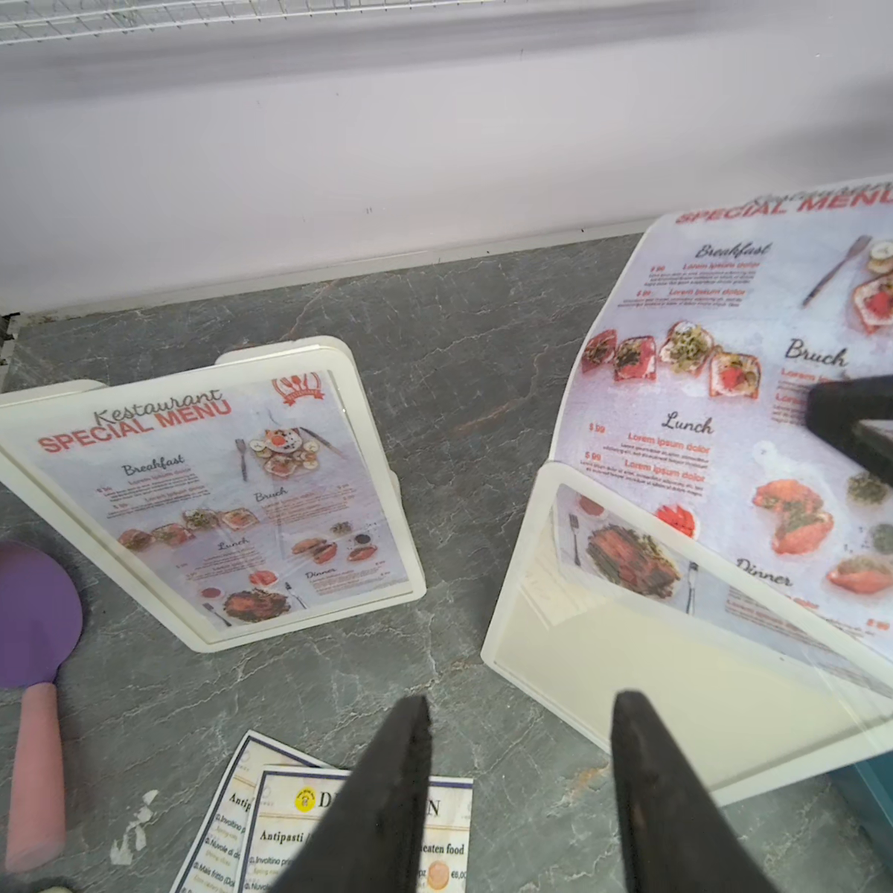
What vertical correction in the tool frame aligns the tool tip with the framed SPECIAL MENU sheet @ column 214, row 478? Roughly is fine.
Down 5cm.
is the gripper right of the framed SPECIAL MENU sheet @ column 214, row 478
Yes.
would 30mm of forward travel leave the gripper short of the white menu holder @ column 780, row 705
Yes.
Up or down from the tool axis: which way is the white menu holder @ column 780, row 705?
Down.
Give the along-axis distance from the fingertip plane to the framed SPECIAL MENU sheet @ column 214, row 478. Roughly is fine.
16cm.
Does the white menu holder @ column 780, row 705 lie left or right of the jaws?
Right.
